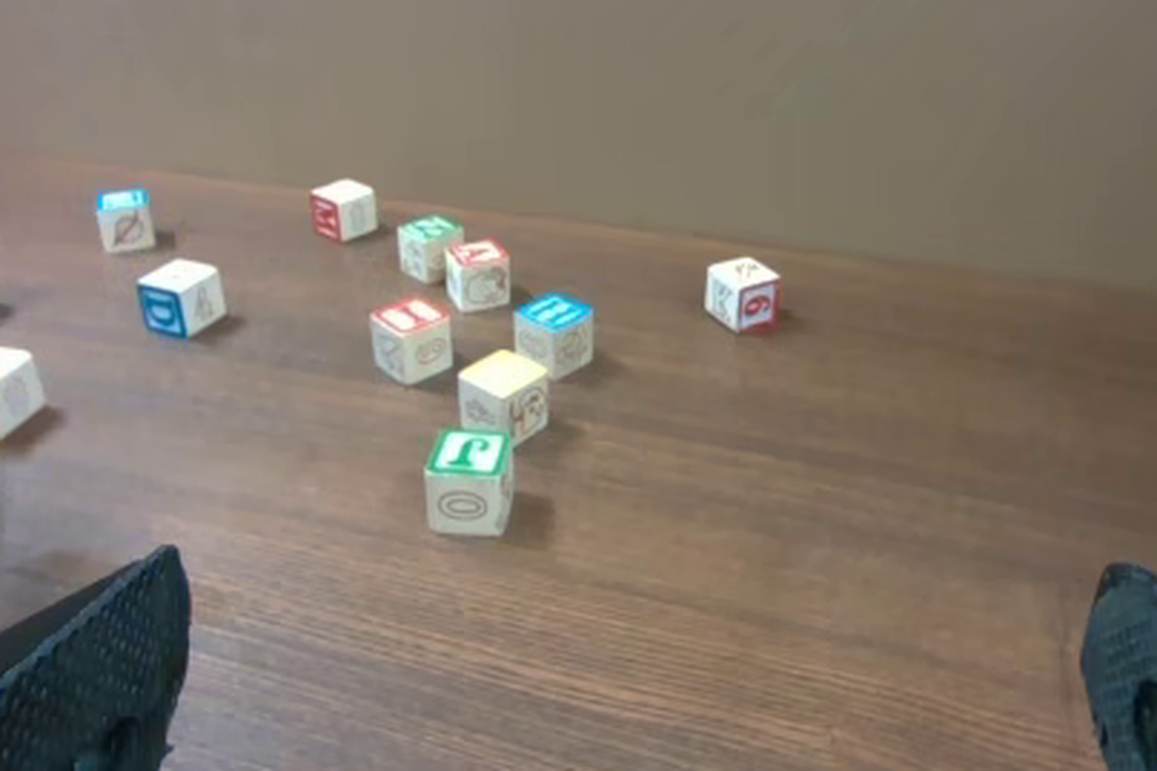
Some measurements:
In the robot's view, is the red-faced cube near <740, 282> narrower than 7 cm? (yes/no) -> yes
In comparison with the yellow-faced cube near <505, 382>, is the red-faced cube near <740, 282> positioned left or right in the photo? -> right
